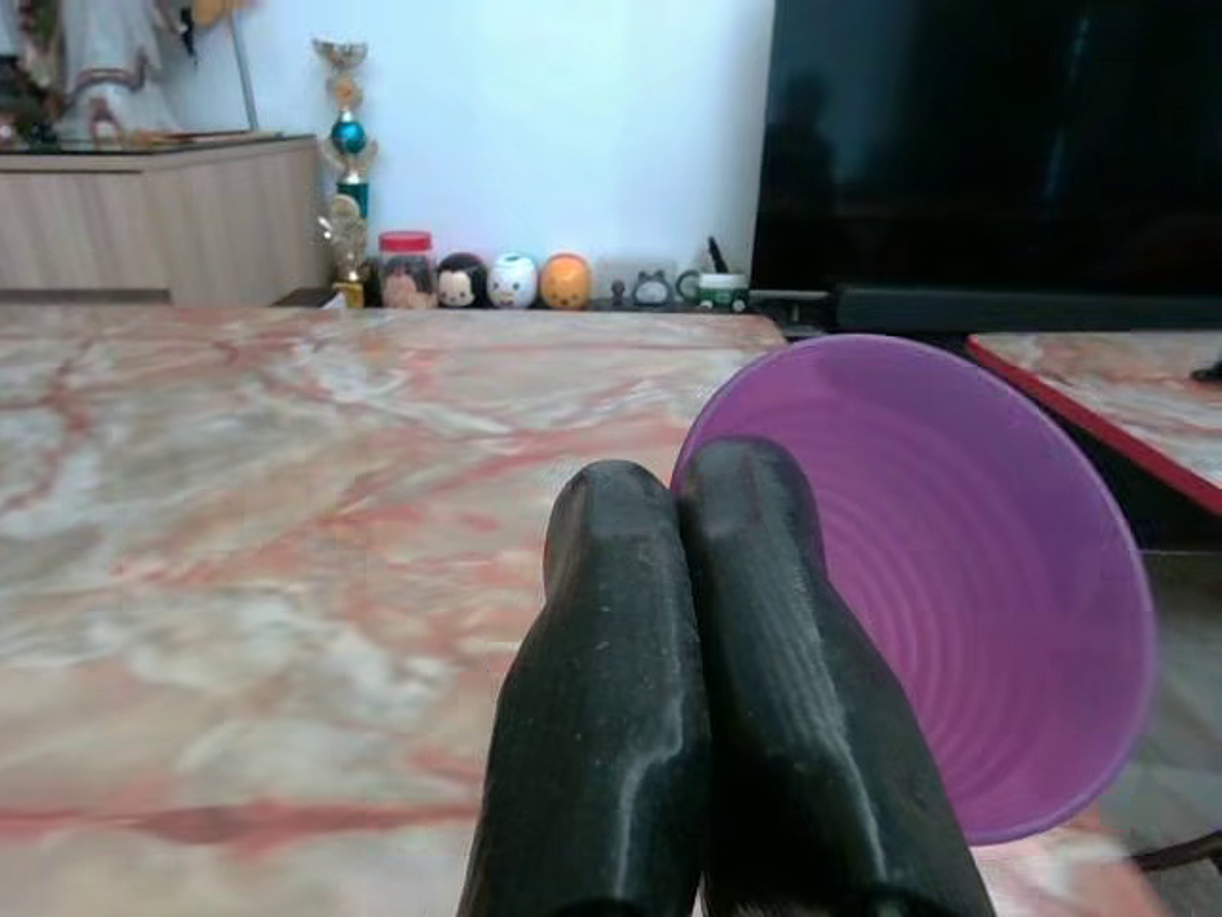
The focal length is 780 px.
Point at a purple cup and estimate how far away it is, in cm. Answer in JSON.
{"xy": [986, 562], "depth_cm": 13.2}
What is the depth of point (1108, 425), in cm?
64.2
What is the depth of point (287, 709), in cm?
31.2
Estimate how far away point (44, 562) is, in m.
0.406
